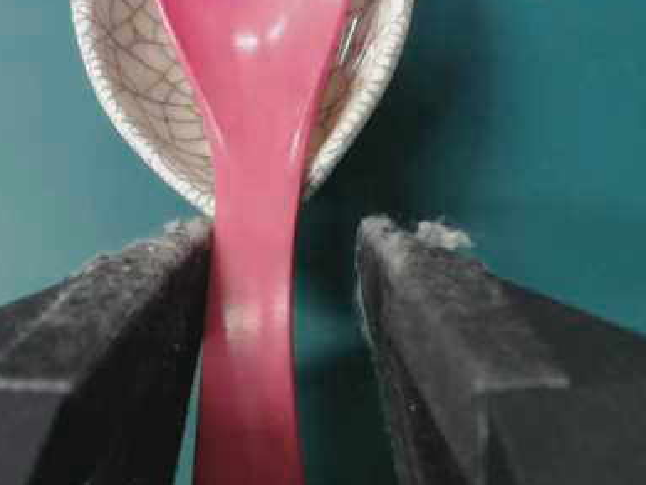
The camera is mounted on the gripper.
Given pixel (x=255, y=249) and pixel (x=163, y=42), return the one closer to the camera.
Pixel (x=255, y=249).
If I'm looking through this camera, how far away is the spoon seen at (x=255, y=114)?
Roughly 184 mm.
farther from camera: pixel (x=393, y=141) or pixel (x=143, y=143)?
Pixel (x=393, y=141).
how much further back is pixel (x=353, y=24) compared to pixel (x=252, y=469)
Roughly 37 mm.
